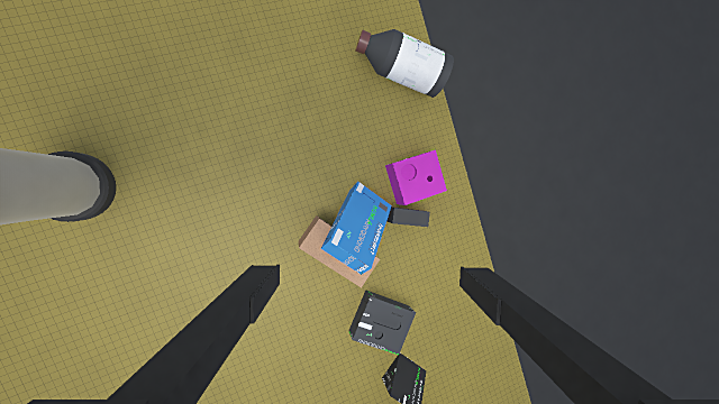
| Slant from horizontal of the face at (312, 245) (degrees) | 0 |
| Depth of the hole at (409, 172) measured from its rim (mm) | 6 |
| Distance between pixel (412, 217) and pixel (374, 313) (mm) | 161 |
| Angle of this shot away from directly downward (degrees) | 13 |
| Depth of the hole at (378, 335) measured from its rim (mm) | 4 |
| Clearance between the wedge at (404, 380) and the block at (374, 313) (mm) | 19 |
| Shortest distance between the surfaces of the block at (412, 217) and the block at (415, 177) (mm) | 6 |
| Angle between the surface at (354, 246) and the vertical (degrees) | 50 |
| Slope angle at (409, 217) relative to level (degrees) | 0 |
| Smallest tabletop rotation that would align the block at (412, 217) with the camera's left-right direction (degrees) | 7 |
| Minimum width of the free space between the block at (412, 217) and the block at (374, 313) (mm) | 117 |
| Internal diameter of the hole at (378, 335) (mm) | 14 |
